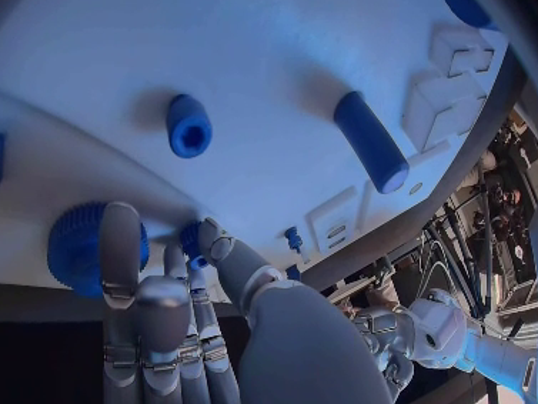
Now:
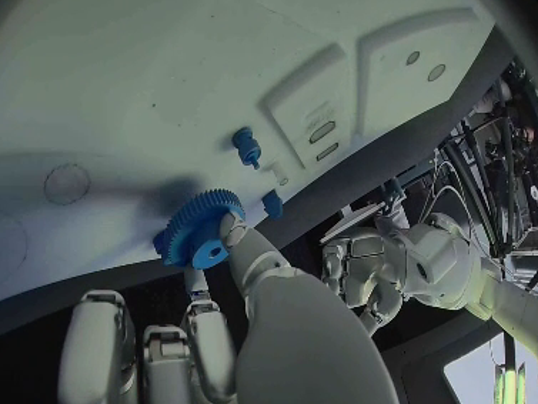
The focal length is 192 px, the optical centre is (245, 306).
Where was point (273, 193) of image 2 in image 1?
[294, 267]
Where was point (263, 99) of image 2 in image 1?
[308, 214]
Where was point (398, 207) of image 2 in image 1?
[388, 281]
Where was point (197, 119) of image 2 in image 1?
[274, 219]
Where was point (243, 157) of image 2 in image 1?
[292, 246]
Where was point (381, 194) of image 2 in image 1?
[373, 270]
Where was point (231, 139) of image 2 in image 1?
[284, 233]
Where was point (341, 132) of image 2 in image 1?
[348, 230]
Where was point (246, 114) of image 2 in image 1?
[294, 220]
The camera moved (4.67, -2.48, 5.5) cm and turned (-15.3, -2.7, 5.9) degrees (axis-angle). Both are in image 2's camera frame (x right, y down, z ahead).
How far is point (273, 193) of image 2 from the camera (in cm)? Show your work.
Same point in image 1: (294, 267)
Lens distortion: too large to triangulate
Depth by eye ≈ 19.7 cm
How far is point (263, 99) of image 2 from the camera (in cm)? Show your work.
Same point in image 1: (308, 214)
Lens distortion: too large to triangulate
Depth by eye ≈ 8.1 cm
